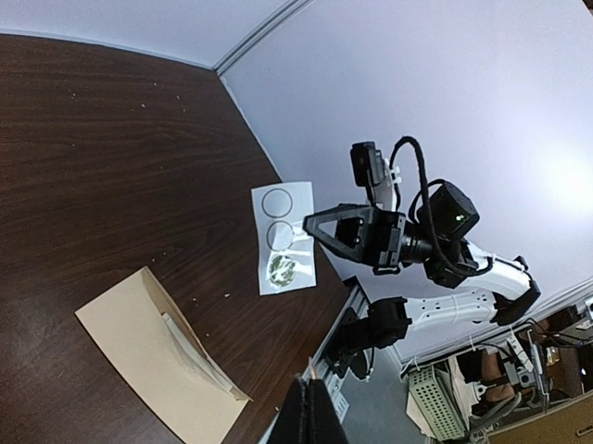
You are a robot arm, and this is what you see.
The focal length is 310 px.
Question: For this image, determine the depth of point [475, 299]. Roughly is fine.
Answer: ~0.55 m

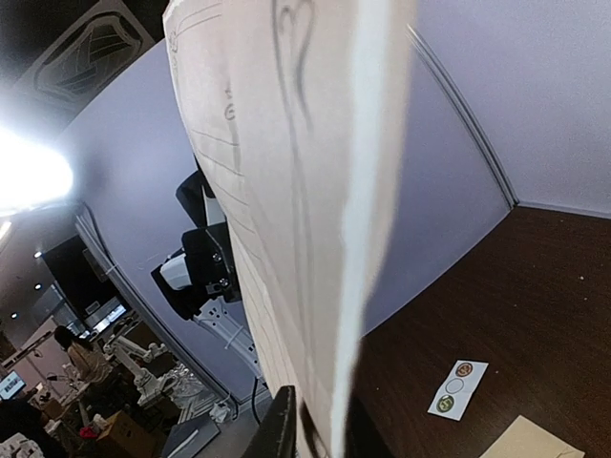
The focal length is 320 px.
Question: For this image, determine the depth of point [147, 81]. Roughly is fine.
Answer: ~0.69 m

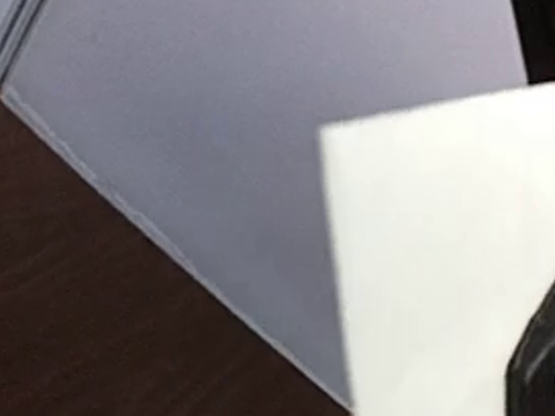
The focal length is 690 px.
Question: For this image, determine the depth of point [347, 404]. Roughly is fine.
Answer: ~0.71 m

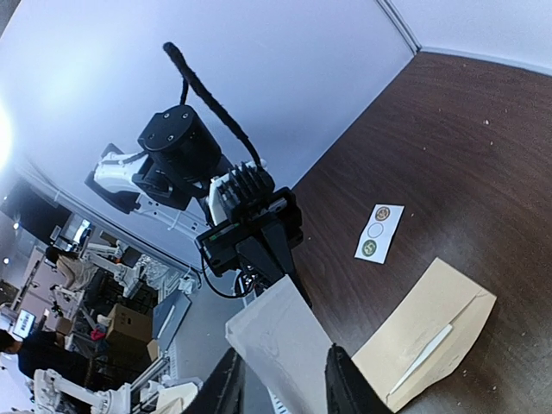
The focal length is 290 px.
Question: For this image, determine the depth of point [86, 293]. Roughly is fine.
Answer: ~2.92 m

